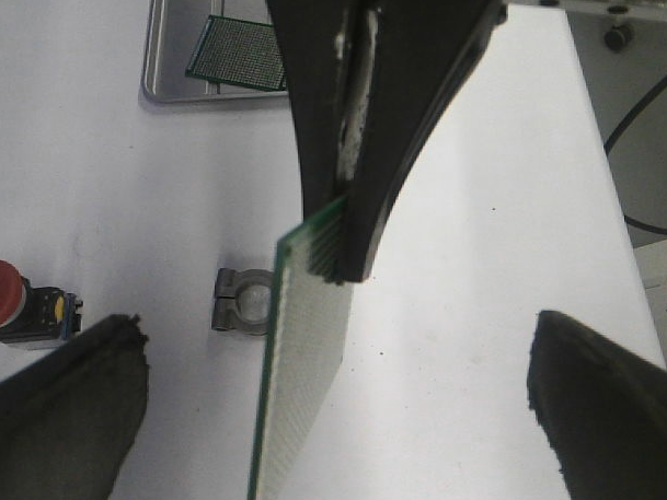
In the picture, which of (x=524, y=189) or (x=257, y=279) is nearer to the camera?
(x=257, y=279)

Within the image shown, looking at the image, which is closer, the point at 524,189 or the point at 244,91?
the point at 524,189

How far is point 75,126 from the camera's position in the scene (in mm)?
395

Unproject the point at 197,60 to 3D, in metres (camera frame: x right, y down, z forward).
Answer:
(-0.104, -0.145, 0.407)

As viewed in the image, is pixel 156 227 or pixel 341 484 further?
pixel 156 227

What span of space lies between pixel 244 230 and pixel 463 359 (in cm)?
16.2

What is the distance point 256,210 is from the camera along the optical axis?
365 millimetres

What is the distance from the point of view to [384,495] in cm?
30.3

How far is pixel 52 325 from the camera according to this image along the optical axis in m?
0.306

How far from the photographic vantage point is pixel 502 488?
0.988ft

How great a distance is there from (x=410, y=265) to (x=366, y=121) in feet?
0.789

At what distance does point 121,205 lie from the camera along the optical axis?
14.61 inches

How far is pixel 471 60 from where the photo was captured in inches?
4.60

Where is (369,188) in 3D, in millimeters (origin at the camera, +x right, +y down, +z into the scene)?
(8, -13, 116)

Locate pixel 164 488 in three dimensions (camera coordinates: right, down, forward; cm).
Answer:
(-9.4, 13.3, 30.9)

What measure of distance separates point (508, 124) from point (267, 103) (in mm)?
175

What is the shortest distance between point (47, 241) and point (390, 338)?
0.238 meters

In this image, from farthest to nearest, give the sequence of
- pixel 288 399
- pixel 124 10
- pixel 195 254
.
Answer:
pixel 124 10, pixel 195 254, pixel 288 399

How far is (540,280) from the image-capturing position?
0.339 meters

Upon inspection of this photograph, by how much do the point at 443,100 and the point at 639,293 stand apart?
10.98 inches

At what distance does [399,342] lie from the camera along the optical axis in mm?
330

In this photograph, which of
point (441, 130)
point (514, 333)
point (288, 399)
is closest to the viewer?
point (288, 399)

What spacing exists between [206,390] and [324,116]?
0.251 metres
